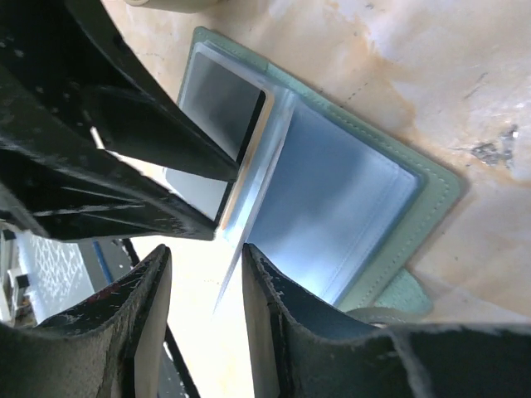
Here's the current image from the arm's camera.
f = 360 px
The distance separating the card holder at <436, 191> from the fingertips is 8.9 cm.
